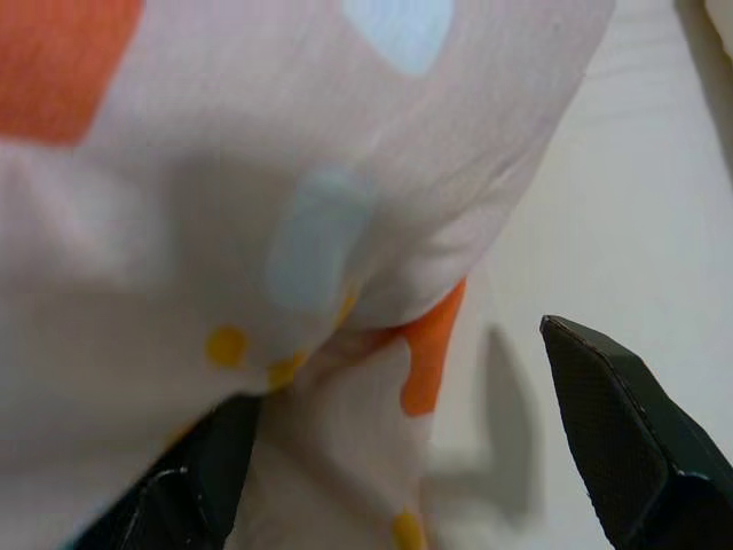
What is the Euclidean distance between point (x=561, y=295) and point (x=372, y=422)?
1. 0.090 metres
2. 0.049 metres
1
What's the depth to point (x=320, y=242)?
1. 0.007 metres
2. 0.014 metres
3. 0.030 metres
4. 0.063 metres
4
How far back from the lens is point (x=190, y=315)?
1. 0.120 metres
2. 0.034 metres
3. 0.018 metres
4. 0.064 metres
4
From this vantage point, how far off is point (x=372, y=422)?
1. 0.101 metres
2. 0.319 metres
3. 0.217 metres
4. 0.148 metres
1
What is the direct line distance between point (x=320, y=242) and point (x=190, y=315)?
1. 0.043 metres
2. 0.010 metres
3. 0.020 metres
3
